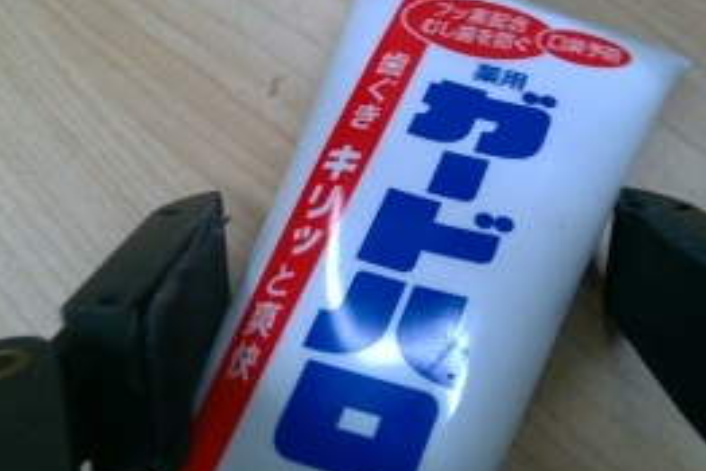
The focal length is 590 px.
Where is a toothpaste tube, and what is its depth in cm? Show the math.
Pixel: (489, 103)
Edge pixels: (268, 220), (553, 334)
Size in the image = sqrt((553 - 268)^2 + (334 - 220)^2) = 307 px
Actual size: about 4.6 cm
Depth = focal length * actual size / size in the image = 590 * 4.6 / 307 = 8.8 cm
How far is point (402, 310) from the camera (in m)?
0.08
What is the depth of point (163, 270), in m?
0.07
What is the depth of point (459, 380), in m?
0.08
